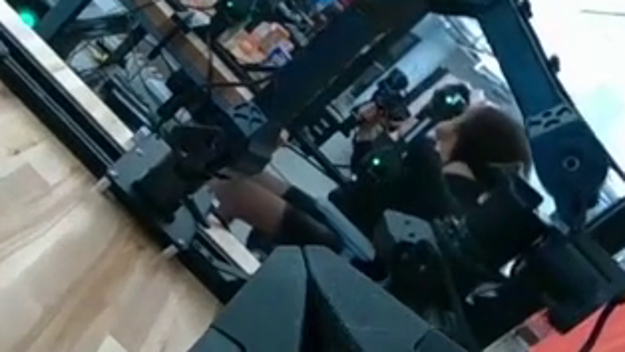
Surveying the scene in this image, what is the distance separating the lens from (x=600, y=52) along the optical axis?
471.6 cm

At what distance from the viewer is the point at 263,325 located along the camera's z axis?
7.5 centimetres

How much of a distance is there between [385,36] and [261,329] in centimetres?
63.1

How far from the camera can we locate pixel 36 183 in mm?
608

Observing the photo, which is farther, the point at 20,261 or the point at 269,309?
the point at 20,261

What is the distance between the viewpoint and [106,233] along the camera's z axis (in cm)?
65.2

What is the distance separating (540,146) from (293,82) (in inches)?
10.10

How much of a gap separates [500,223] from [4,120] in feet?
1.63

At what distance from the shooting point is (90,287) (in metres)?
0.57

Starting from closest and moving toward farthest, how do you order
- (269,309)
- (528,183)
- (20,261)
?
(269,309), (20,261), (528,183)

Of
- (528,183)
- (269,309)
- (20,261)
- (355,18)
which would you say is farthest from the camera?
(355,18)

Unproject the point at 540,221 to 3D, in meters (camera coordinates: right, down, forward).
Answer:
(0.197, 0.040, 0.584)

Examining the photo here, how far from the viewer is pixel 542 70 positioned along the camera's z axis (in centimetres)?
60.0

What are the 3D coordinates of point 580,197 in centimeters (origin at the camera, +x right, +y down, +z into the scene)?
(22.4, 1.8, 56.8)

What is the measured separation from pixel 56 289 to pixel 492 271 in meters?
0.39

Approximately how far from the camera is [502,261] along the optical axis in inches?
23.67

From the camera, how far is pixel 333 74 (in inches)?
27.14

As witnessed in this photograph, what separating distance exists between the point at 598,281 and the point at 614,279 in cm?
1.5

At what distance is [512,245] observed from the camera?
1.949 ft

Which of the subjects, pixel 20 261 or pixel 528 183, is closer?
pixel 20 261

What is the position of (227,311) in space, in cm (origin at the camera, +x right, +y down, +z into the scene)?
(-1.0, 1.7, 7.8)

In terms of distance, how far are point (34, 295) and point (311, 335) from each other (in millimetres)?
470
